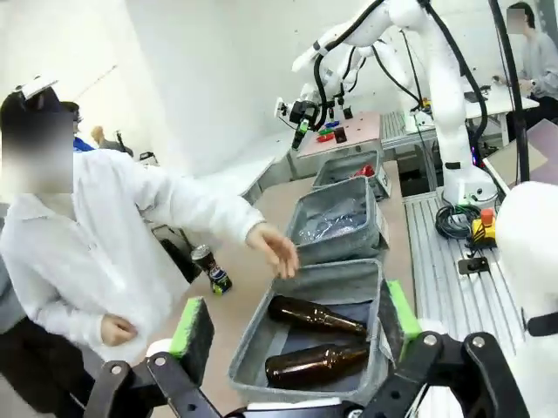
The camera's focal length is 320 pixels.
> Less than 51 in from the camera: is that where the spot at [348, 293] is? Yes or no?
Yes.
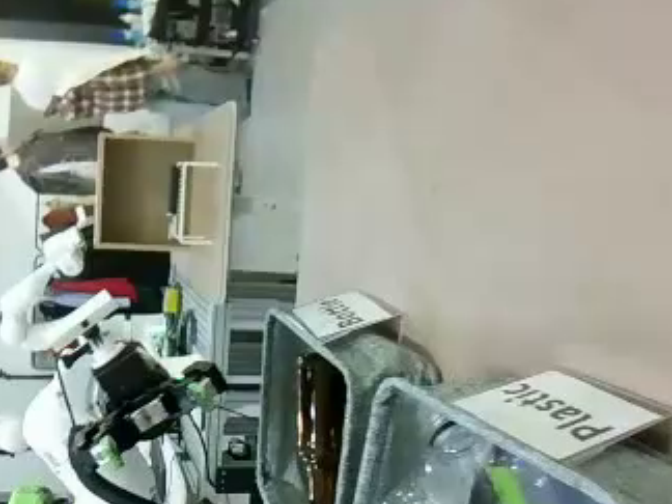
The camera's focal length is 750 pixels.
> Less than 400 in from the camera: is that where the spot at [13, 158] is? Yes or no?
Yes.
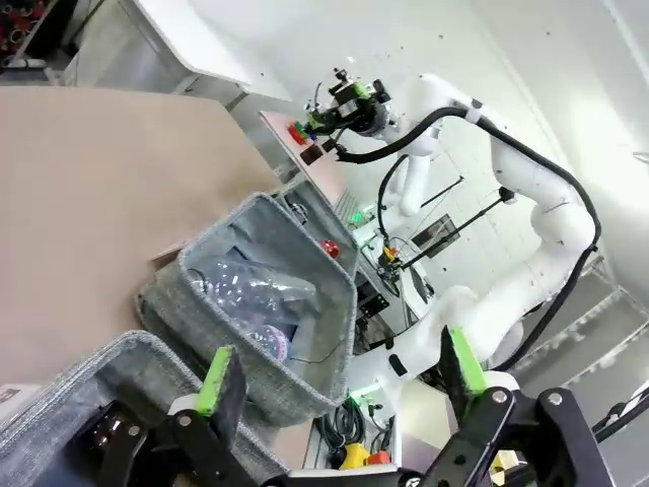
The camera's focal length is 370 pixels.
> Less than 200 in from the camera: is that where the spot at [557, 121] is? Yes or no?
Yes.
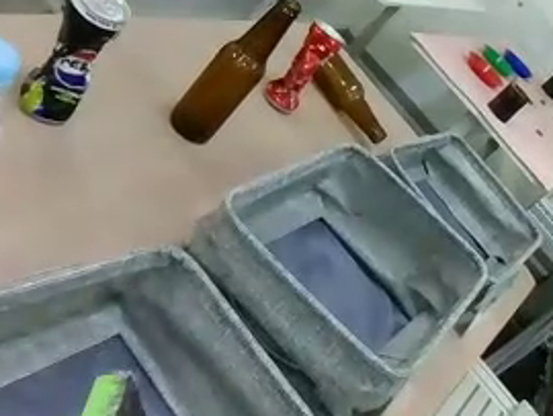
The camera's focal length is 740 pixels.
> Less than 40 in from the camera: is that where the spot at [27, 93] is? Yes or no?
Yes.
